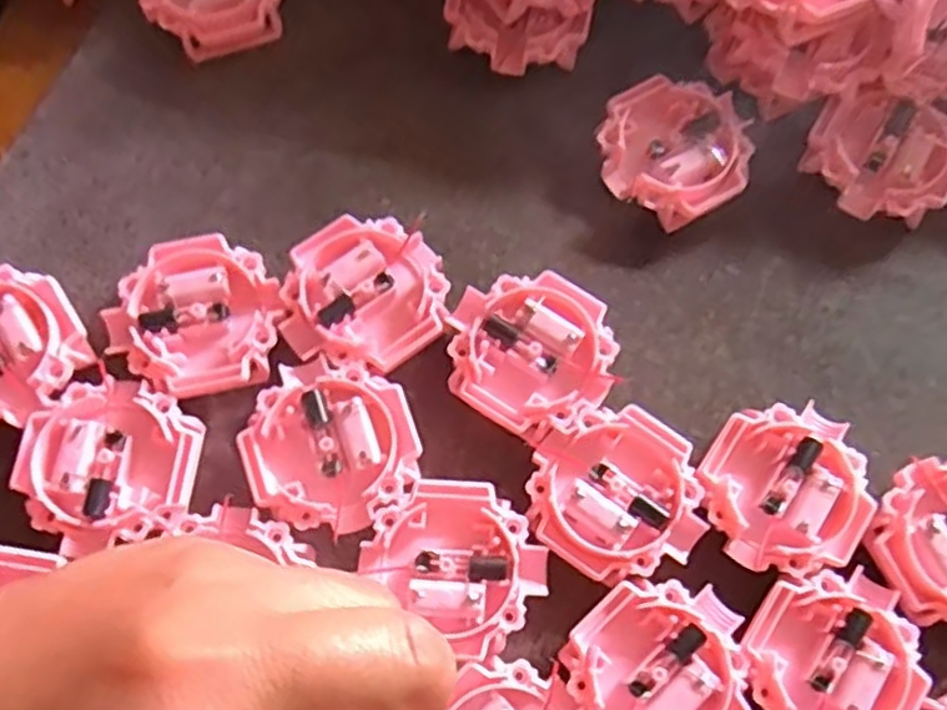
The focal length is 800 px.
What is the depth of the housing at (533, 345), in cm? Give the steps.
Endpoints: (447, 350), (619, 350)
Actual span ≈ 5.6 cm
Span in the image = 619 - 447 = 172 px
Depth = focal length · actual span / span in the image = 800 · 5.6 / 172 = 26.0 cm
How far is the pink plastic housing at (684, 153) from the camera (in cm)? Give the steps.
Endpoints: (598, 145), (754, 146)
Actual span ≈ 5.5 cm
Span in the image = √((754 - 598)² + (146 - 145)²) = 156 px
Depth = focal length · actual span / span in the image = 800 · 5.5 / 156 = 28.2 cm
